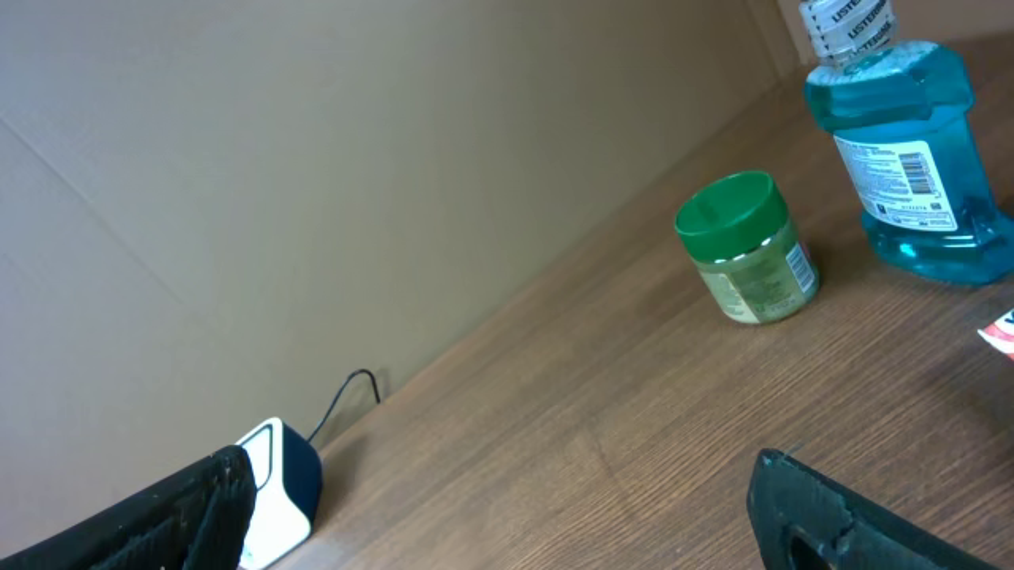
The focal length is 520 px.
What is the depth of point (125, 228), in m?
0.546
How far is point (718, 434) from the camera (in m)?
0.302
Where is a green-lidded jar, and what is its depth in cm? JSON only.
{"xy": [734, 224], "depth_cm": 31.0}
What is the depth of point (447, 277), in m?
0.631
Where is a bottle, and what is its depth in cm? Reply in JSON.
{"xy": [889, 89], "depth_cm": 23.8}
